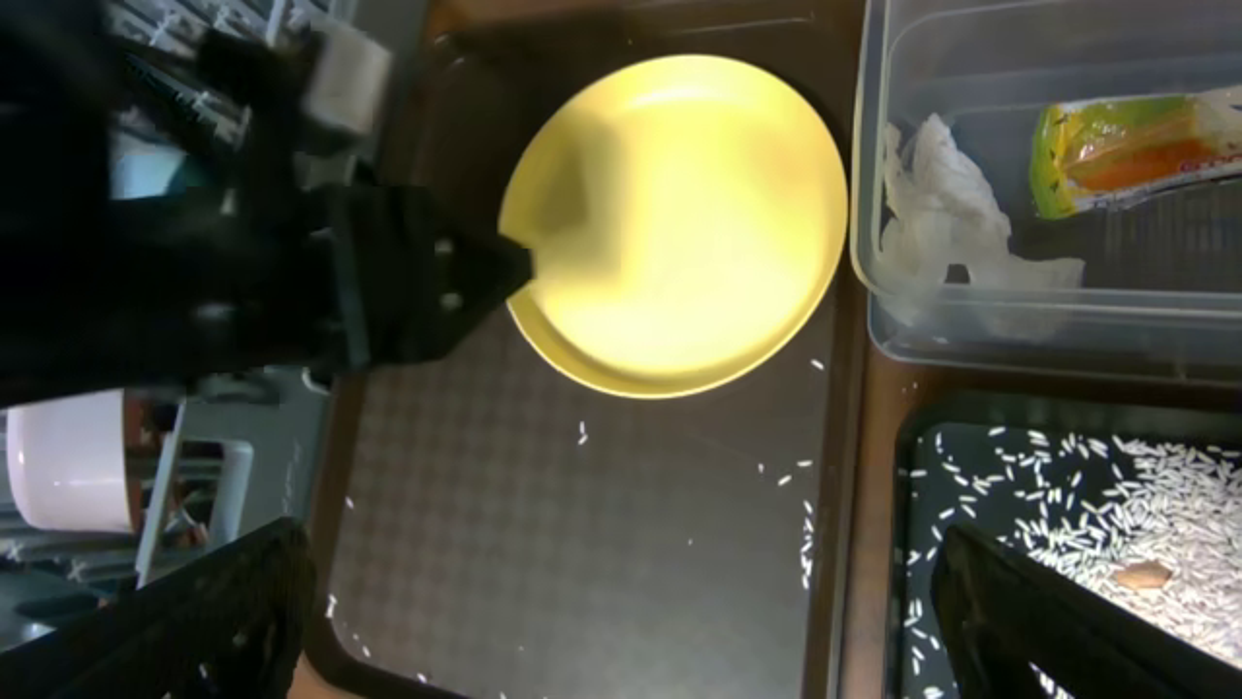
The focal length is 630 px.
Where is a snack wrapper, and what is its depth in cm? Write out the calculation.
Location: (1136, 154)
Opposite edges: (1132, 98), (1141, 188)
Span in the image = sqrt((1141 - 1132)^2 + (188 - 98)^2) = 90 px
True span: about 3.8 cm
Distance = focal length * true span / span in the image = 630 * 3.8 / 90 = 26.6 cm
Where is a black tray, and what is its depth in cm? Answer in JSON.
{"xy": [1089, 525], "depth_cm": 25.1}
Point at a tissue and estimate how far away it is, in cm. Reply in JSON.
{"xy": [951, 204], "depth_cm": 27.5}
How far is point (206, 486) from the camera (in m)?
0.321
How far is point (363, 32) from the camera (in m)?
0.392
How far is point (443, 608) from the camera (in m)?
0.340
